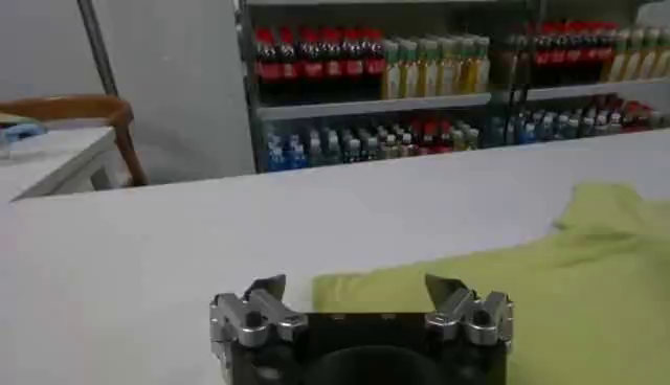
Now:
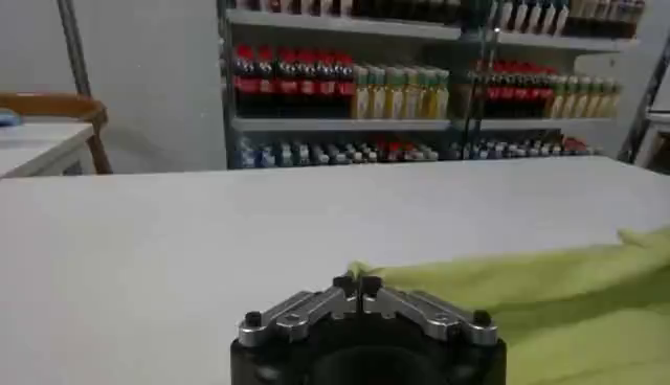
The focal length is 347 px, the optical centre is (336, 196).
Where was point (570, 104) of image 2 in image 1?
[633, 63]
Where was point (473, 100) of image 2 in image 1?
[518, 68]
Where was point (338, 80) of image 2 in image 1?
[366, 58]
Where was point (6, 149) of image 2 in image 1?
[27, 163]
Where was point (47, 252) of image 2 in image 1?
[51, 294]
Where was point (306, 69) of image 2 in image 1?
[331, 49]
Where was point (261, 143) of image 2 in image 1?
[288, 132]
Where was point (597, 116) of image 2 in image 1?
[665, 75]
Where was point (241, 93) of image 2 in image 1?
[264, 81]
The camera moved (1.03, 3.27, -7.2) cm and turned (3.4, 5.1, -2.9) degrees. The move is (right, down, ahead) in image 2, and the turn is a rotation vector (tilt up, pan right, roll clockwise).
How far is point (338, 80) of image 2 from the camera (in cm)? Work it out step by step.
Match in image 1: (366, 58)
Lens distortion: small
Corrected for the turn = (366, 58) rotated by (-3.4, -5.1, 2.9) degrees = (341, 83)
Parallax in x = 341 - 338 = 3 px, too small to triangulate
Depth: about 129.8 cm
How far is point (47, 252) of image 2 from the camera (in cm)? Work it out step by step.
Match in image 1: (51, 294)
Lens distortion: small
Corrected for the turn = (51, 294) rotated by (-3.4, -5.1, 2.9) degrees = (-17, 309)
Parallax in x = -17 - 47 = -64 px
Pixels from centre = -17 - 336 = -353 px
Depth = (focal length * move right - pixels from centre * move ahead) / parallax = (347 * 1.03 - (-353) * (-7.2)) / (-64) = (357.41 - 2541.6) / (-64) = -2184.19 / (-64) = 34.1 cm
